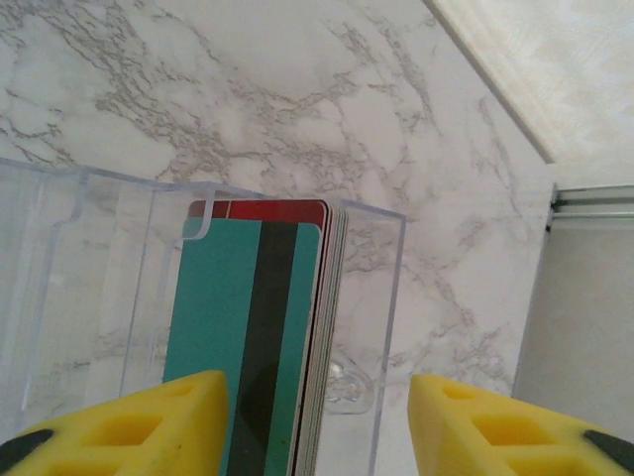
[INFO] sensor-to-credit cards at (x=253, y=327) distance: 9.4 cm
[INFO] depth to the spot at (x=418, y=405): 8.4 cm
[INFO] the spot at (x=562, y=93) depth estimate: 32.3 cm
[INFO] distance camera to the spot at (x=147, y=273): 15.9 cm
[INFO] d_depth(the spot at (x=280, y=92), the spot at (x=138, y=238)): 4.0 cm
